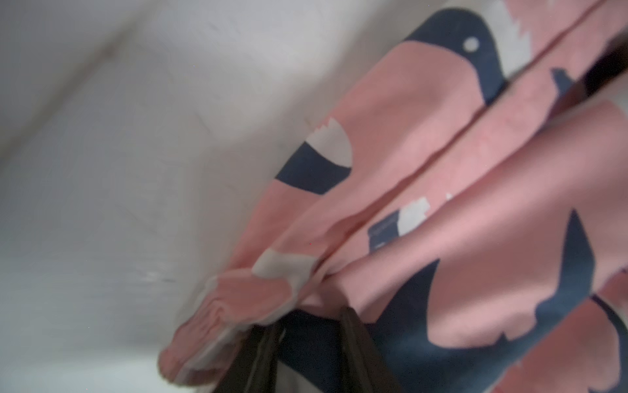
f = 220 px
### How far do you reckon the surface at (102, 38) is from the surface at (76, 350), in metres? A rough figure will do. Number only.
0.10

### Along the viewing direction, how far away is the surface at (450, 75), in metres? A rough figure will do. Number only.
0.07

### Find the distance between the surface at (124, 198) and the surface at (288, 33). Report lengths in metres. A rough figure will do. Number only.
0.08

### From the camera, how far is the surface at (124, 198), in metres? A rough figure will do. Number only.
0.07

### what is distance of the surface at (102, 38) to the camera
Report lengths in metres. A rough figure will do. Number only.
0.06

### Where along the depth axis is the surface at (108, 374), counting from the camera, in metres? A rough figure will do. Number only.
0.08

